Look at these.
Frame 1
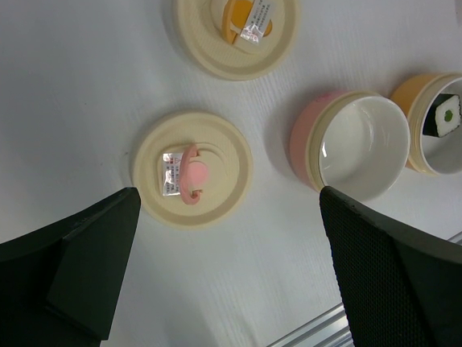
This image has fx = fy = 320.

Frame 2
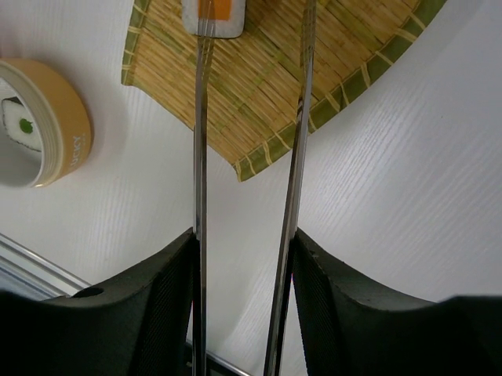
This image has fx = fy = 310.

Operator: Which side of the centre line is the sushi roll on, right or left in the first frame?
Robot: right
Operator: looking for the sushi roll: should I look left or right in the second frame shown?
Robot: left
